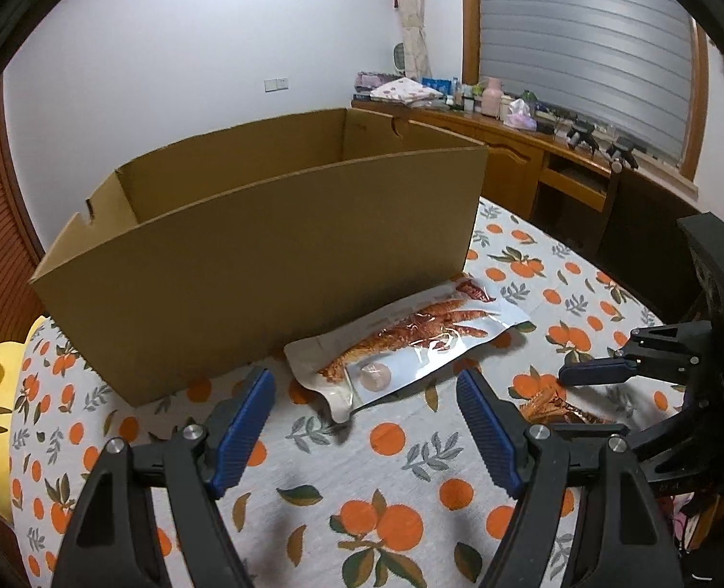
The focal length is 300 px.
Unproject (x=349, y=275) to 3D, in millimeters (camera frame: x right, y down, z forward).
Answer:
(-8, -12, 192)

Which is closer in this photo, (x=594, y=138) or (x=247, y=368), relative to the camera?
(x=247, y=368)

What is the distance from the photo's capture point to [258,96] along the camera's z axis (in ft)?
5.181

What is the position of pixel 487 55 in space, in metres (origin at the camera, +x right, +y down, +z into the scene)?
(0.792, -1.524, 1.304)

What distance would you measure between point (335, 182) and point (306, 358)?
0.372ft

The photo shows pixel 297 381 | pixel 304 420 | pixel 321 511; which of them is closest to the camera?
pixel 321 511

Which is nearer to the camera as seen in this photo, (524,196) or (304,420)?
(304,420)

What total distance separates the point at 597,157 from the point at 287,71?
1.940 m

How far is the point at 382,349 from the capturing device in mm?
187

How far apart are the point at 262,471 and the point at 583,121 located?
1576 millimetres

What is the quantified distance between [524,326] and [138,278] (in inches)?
10.50

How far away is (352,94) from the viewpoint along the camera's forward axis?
6.298 feet

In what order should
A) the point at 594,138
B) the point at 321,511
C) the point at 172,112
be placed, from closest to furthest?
the point at 321,511
the point at 594,138
the point at 172,112

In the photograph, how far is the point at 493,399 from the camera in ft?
0.293

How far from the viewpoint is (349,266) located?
0.186m

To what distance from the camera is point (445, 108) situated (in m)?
1.426

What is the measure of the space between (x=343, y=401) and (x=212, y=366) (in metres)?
0.093

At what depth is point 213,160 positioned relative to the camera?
29.2cm

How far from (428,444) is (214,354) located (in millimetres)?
143

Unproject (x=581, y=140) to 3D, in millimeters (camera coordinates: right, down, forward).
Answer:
(962, -679, 903)

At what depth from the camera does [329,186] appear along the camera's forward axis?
14.3 centimetres

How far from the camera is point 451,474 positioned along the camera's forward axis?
0.138m

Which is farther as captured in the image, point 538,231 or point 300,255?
point 538,231
